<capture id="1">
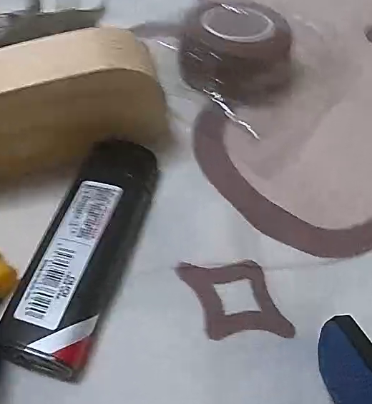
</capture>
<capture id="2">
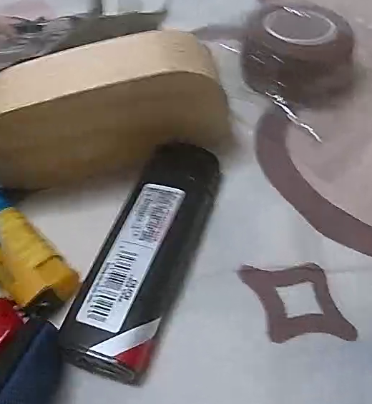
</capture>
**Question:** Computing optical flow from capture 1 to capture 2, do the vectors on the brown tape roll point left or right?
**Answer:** right

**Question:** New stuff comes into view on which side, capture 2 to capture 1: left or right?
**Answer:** right

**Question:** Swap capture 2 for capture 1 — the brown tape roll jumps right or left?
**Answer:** left

